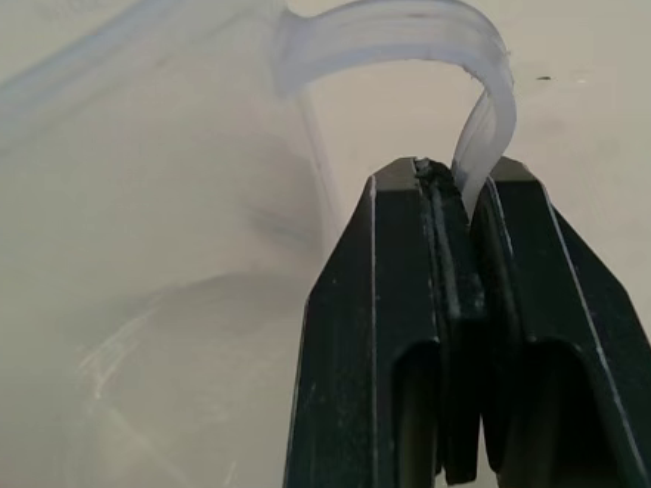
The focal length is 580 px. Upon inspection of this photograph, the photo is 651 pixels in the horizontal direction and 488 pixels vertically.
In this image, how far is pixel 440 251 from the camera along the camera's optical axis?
63mm

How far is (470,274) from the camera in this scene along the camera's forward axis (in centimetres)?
6.2

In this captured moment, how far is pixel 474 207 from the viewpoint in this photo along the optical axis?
6.8 cm

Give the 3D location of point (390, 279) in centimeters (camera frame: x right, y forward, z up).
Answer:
(0.7, 6.0, -0.4)

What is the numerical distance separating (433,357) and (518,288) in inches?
0.44

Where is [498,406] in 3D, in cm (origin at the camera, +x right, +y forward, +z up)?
(1.8, 5.9, -1.7)

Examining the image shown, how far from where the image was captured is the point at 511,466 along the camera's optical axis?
0.061 meters

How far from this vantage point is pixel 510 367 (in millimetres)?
57

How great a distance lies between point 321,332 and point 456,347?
0.045ft

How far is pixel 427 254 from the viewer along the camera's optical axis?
0.203 ft

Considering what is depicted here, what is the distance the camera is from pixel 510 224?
0.206ft

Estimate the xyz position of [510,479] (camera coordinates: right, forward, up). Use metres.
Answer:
(0.019, 0.060, -0.025)

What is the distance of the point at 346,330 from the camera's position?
0.057 meters

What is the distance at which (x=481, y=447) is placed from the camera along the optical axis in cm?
6.7
